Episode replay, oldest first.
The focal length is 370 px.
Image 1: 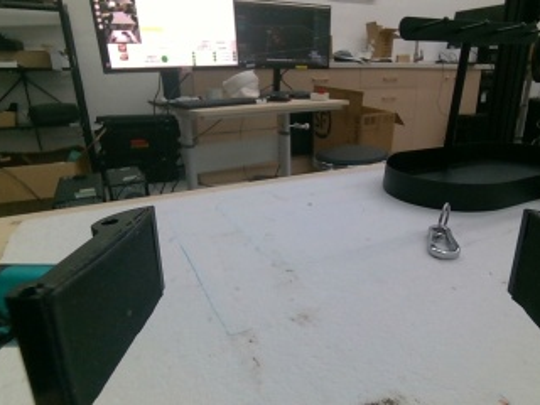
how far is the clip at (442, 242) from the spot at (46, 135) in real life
307 cm
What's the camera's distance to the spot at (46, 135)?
276 cm
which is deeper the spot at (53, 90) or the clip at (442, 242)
the spot at (53, 90)
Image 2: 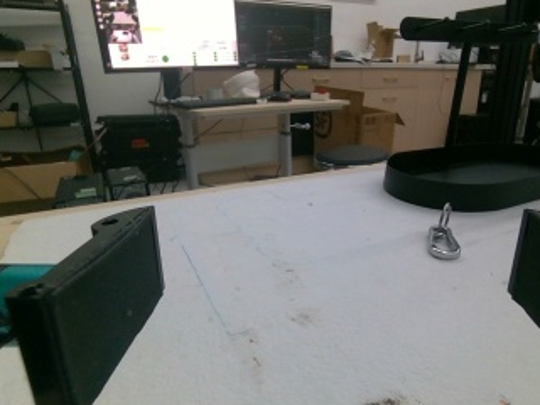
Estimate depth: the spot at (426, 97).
288 cm
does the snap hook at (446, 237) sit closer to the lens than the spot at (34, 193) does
yes
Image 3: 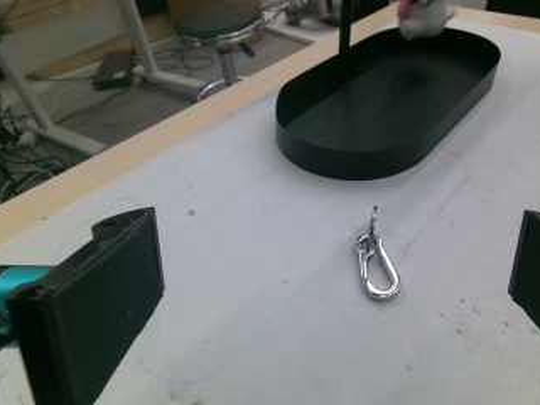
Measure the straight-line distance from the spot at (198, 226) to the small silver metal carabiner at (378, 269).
14 cm
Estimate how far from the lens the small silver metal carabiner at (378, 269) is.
24 cm
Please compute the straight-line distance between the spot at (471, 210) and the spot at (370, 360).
14 cm
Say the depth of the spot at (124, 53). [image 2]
155 cm
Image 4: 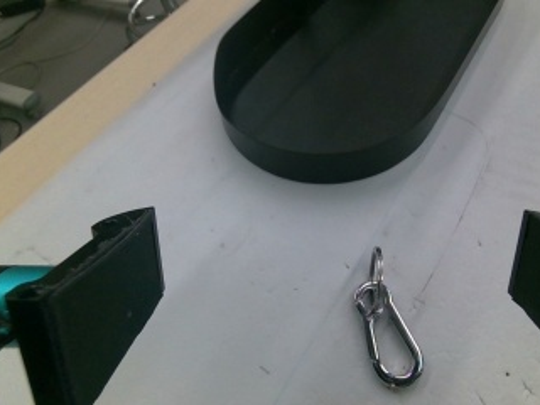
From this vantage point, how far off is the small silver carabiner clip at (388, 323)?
17 cm
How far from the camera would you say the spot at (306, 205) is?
22 cm
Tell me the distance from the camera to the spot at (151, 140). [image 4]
26 cm
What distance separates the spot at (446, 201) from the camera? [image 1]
36 cm
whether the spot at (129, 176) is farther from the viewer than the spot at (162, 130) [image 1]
no
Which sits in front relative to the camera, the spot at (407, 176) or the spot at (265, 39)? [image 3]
the spot at (407, 176)
